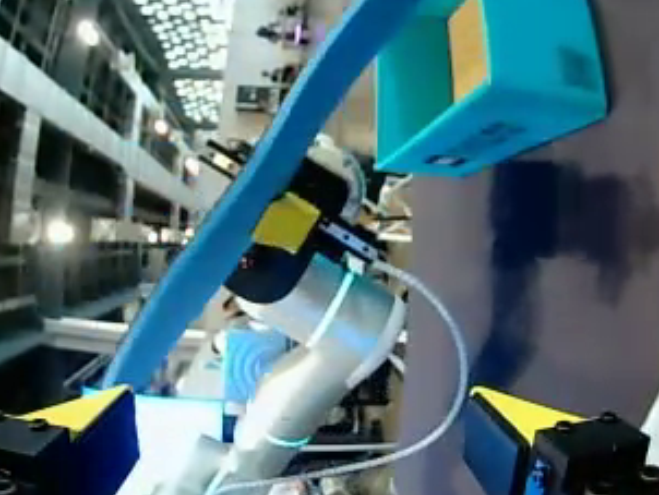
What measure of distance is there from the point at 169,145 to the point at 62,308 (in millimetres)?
3465

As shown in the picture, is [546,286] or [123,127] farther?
[123,127]

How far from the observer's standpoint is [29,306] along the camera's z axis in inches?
243.86

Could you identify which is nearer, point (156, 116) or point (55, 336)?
point (55, 336)

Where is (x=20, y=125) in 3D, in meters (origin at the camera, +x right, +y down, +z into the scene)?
(-4.599, -1.798, 5.571)

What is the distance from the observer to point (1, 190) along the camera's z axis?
17.619 feet

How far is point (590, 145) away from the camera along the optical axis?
40.7 centimetres

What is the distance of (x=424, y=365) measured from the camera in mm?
836

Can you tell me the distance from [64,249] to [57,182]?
1.143 meters

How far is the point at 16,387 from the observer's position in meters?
5.582

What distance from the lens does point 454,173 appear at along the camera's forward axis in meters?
0.687

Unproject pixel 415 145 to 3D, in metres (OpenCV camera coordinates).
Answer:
(0.105, -0.123, 0.540)

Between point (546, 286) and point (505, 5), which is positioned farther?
point (546, 286)

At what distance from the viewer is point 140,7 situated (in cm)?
675.2

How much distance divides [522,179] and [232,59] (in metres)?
7.420

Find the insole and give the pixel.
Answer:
[295, 129]

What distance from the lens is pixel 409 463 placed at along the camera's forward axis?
0.860 metres

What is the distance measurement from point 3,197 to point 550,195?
7.050 metres
